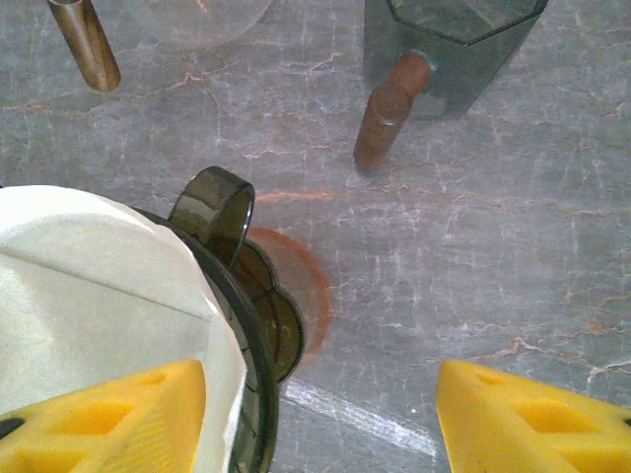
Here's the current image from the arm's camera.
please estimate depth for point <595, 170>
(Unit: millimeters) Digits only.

242

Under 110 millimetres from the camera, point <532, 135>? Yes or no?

No

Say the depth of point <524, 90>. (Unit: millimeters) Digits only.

249

